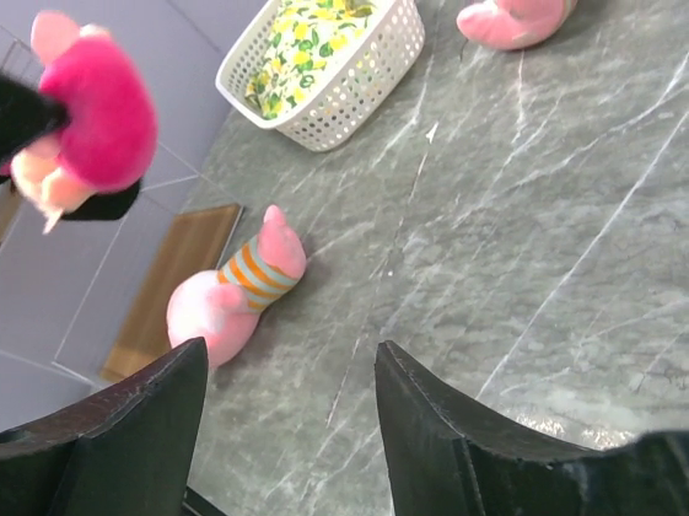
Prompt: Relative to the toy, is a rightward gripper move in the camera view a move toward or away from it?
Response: toward

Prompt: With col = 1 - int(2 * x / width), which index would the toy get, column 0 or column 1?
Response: column 0

